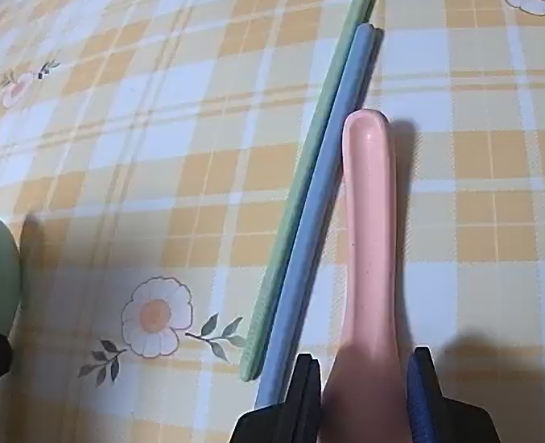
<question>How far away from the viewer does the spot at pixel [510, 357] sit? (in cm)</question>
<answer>approx. 12.2 cm</answer>
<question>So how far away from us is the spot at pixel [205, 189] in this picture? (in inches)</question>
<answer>approx. 7.4 in</answer>
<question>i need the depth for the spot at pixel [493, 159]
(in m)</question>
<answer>approx. 0.150 m</answer>
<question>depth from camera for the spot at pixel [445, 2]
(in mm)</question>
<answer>approx. 192 mm</answer>
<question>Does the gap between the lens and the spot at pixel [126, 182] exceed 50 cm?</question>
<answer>no</answer>
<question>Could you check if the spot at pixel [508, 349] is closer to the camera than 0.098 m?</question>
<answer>no</answer>
